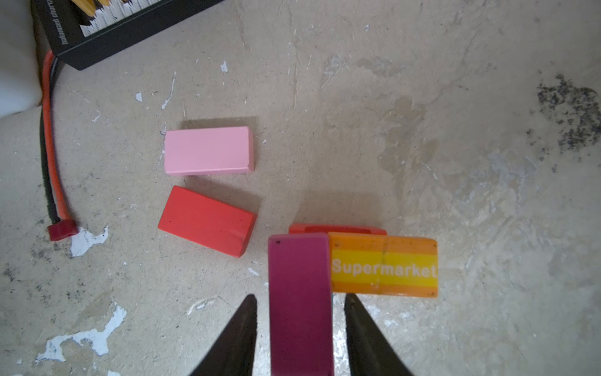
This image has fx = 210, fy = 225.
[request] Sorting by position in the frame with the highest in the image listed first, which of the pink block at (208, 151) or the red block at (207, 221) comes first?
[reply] the pink block
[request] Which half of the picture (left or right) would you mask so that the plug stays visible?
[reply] right
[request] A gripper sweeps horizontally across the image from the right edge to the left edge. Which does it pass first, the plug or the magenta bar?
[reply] the magenta bar
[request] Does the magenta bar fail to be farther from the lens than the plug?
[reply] yes
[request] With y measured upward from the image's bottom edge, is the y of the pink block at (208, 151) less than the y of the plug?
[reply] no
